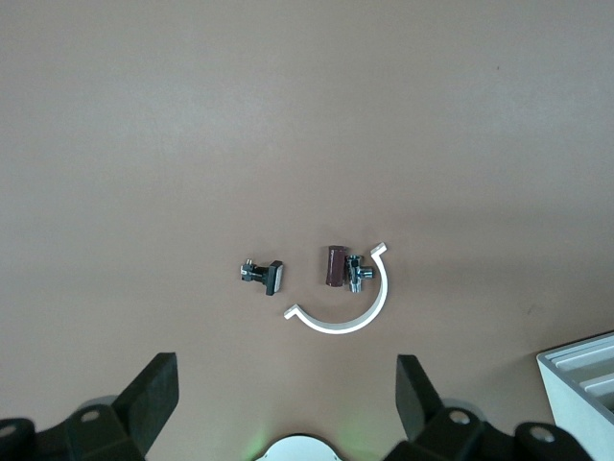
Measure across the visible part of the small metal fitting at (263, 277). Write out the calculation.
True size ≈ 6.4 cm
Edge pixels: (241, 276), (280, 278)
Size in pixels = √((280 − 241)² + (278 − 276)²) = 39 px
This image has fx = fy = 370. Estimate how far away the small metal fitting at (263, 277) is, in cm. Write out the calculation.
Distance from the camera = focal length × true size / size in pixels = 370 × 6.4 / 39 = 60.7 cm
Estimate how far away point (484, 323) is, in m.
0.615
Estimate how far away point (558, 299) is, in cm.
60.2
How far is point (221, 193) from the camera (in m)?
0.589
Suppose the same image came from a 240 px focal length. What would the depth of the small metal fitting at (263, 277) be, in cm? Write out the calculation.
Distance from the camera = focal length × true size / size in pixels = 240 × 6.4 / 39 = 39.4 cm
